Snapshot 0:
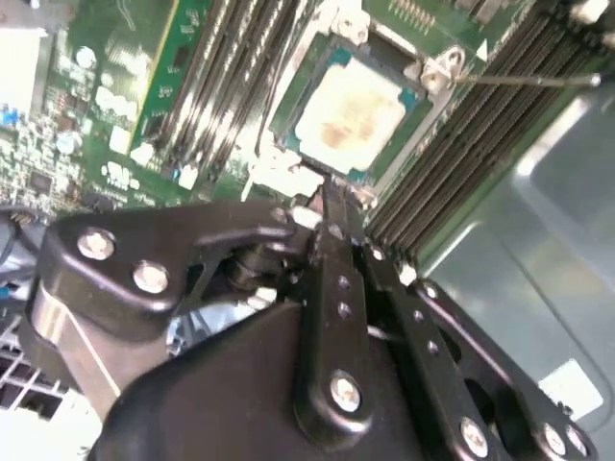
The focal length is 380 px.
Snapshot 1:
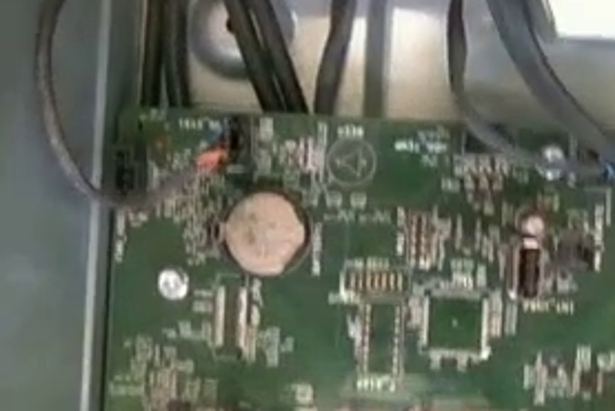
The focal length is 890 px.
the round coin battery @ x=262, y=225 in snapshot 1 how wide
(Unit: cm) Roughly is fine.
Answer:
Best guess: 2 centimetres.
